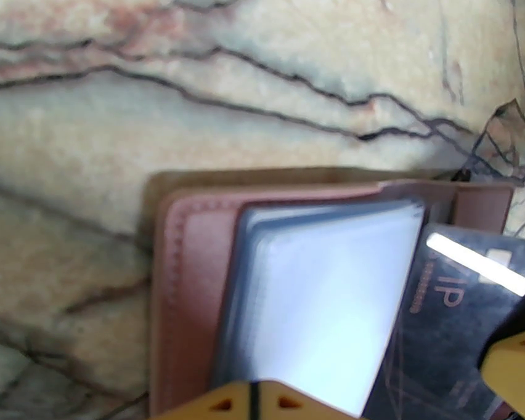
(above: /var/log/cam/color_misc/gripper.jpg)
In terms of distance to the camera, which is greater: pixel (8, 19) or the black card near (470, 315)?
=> the black card near (470, 315)
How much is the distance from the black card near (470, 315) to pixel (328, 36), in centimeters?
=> roughly 9.4 centimeters
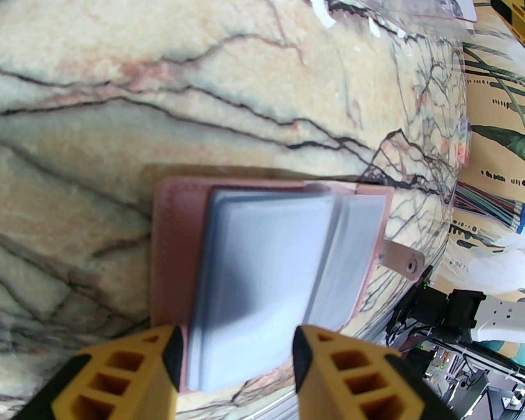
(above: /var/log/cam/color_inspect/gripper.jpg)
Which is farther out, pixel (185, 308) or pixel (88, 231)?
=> Pixel (185, 308) is farther.
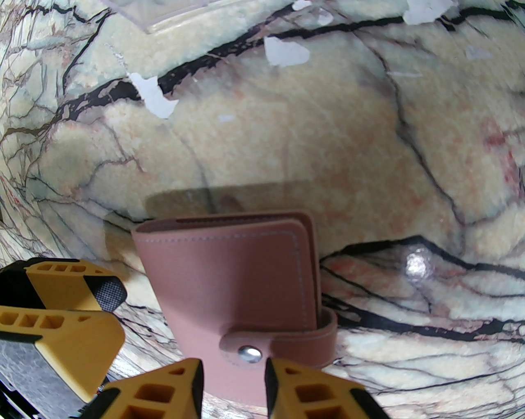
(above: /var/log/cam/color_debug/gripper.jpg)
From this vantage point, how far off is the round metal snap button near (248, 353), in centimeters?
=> Its depth is about 9.8 centimeters.
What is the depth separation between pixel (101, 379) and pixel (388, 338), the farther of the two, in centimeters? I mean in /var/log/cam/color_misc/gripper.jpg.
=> Something like 4.5 centimeters.
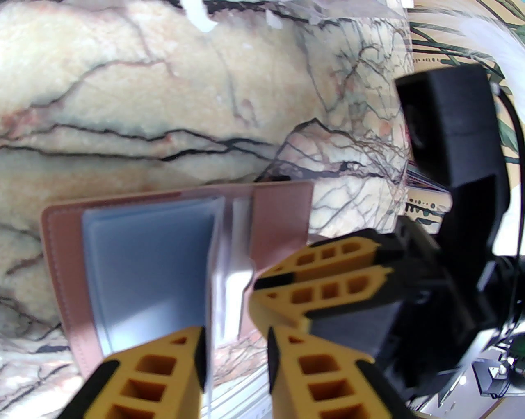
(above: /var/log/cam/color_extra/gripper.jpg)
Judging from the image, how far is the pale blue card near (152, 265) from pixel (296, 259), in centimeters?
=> I get 6.9 centimeters.
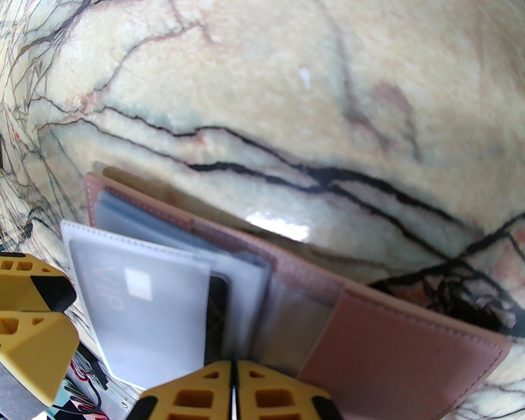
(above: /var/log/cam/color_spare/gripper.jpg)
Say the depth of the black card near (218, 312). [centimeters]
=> It's roughly 7.5 centimeters from the lens.
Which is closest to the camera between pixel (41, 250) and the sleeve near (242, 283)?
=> The sleeve near (242, 283) is the nearer one.
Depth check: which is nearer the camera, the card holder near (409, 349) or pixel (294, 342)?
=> The nearer one is the card holder near (409, 349).
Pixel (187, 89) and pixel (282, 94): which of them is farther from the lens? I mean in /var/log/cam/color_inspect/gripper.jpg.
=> Looks like pixel (282, 94).
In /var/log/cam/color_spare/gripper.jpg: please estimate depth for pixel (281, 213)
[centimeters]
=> It's about 6.6 centimeters away.
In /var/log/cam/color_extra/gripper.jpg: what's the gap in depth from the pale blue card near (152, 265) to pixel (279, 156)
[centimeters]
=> I'd say 5.9 centimeters.
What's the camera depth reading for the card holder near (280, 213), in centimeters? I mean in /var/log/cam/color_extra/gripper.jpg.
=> Depth: 16.2 centimeters.
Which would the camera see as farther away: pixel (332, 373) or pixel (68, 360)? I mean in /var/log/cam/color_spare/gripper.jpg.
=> Pixel (68, 360) lies farther out.
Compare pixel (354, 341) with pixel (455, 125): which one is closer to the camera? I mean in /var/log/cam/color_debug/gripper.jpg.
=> Should be pixel (455, 125).
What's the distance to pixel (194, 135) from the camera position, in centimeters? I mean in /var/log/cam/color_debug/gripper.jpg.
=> Close to 10.2 centimeters.
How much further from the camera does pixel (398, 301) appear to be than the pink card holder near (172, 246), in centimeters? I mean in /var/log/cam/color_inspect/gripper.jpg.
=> by 23.5 centimeters
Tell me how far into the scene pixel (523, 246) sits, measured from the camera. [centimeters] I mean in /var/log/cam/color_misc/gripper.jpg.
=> Roughly 10.4 centimeters.
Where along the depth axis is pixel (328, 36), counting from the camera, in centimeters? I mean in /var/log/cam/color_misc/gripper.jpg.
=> Around 8.5 centimeters.
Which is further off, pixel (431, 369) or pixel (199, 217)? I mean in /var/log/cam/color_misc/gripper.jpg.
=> Pixel (431, 369) sits farther back.
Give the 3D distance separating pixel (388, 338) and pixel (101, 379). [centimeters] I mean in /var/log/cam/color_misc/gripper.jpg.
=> They're about 8.8 centimeters apart.
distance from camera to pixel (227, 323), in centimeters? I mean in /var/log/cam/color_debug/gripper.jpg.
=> Pixel (227, 323) sits about 10.1 centimeters away.
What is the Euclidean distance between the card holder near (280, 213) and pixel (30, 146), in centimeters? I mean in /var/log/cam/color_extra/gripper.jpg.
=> They're about 13.5 centimeters apart.
